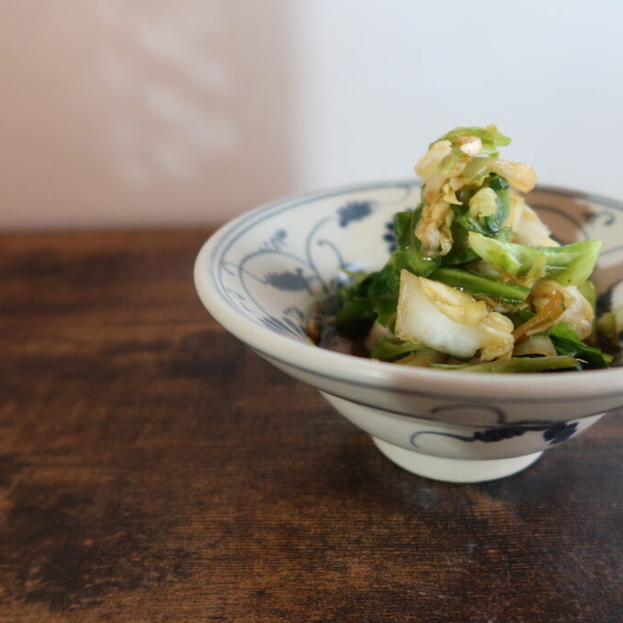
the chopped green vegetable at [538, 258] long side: 38 millimetres.
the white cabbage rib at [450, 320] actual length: 35 millimetres.
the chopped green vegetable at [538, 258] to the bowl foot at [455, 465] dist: 68 millimetres.
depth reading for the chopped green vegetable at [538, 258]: 215 millimetres.
